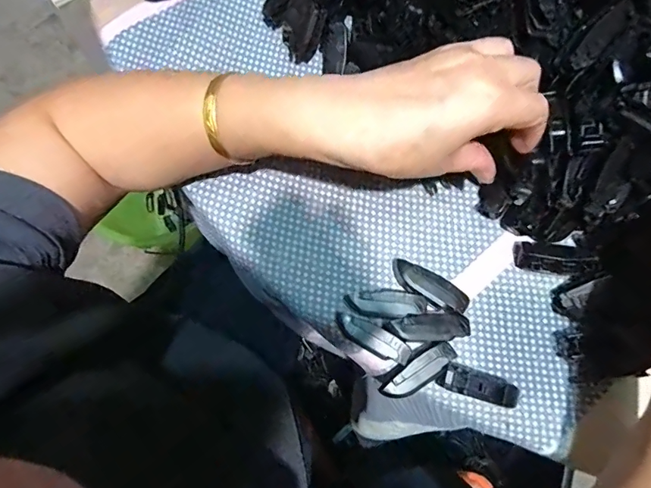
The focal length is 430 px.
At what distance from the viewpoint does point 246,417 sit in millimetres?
440

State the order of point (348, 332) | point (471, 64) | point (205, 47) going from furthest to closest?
point (205, 47) → point (348, 332) → point (471, 64)

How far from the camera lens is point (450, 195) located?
1.060 ft

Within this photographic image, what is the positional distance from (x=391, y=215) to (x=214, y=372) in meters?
0.27

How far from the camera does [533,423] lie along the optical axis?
29.4 centimetres

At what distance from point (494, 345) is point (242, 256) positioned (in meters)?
0.19

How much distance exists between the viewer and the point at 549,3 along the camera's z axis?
264 mm

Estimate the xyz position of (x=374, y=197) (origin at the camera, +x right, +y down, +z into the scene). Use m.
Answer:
(0.037, -0.035, 0.325)

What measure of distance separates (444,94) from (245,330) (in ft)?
1.76

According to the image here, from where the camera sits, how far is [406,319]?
288 mm

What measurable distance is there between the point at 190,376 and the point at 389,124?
1.146ft

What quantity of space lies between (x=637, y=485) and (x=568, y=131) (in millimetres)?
203

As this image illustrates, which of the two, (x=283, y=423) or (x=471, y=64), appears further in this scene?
(x=283, y=423)

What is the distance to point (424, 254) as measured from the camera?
1.034 ft

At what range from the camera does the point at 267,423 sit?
17.42 inches

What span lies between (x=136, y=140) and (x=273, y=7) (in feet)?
0.54

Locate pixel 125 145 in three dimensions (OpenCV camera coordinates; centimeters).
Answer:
(-12.8, -6.3, 27.8)

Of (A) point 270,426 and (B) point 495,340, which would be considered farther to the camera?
(A) point 270,426

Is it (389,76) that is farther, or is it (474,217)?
(474,217)

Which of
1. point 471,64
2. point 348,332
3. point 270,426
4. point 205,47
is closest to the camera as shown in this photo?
point 471,64

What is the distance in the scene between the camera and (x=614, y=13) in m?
0.26

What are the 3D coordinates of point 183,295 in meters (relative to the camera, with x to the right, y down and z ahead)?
(-0.209, 0.077, 0.639)

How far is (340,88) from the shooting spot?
221 mm
